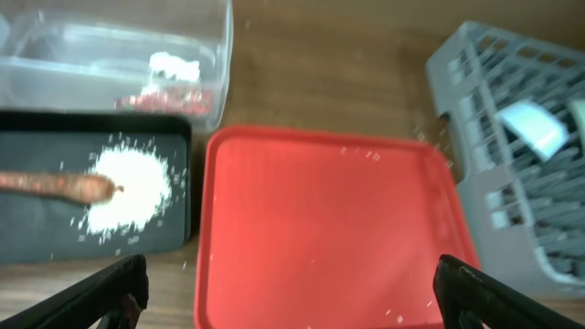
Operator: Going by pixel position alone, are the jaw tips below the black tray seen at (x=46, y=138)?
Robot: yes
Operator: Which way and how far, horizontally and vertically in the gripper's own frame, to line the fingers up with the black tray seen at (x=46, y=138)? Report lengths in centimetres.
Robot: left by 32.5, down by 6.5
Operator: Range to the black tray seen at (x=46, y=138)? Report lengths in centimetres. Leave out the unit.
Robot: 38.6
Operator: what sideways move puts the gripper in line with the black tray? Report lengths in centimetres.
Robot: left by 32.5
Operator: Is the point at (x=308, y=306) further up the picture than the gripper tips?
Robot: no
